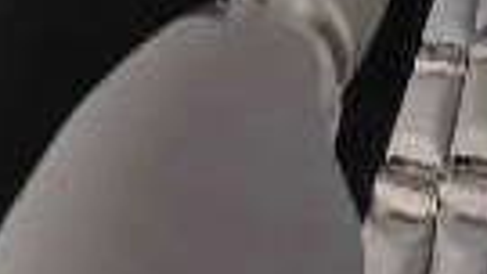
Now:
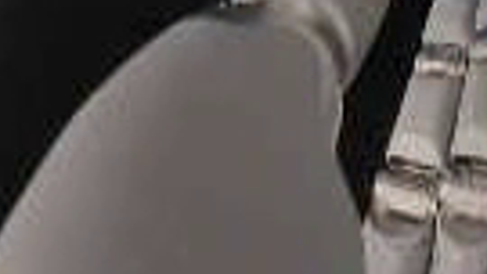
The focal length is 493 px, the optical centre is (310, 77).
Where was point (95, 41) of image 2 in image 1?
[93, 49]
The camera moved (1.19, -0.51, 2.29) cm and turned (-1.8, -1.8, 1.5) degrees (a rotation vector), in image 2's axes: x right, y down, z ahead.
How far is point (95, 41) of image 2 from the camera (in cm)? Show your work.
In image 1: (93, 49)
Lens distortion: too large to triangulate
Depth ≈ 70.3 cm
